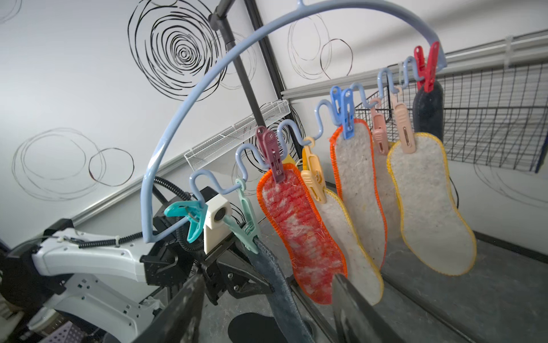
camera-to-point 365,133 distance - 23 cm
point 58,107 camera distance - 54 cm
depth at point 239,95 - 79 cm
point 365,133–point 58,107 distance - 79 cm
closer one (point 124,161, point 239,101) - point 124,161
